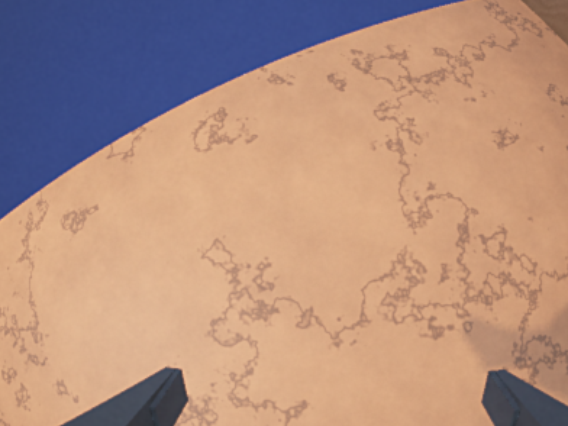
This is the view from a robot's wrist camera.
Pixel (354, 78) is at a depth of 35.8 cm.
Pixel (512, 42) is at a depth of 36.6 cm.
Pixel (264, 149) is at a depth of 33.8 cm.
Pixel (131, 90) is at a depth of 161.9 cm.
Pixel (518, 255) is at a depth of 27.9 cm.
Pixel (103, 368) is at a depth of 28.3 cm.
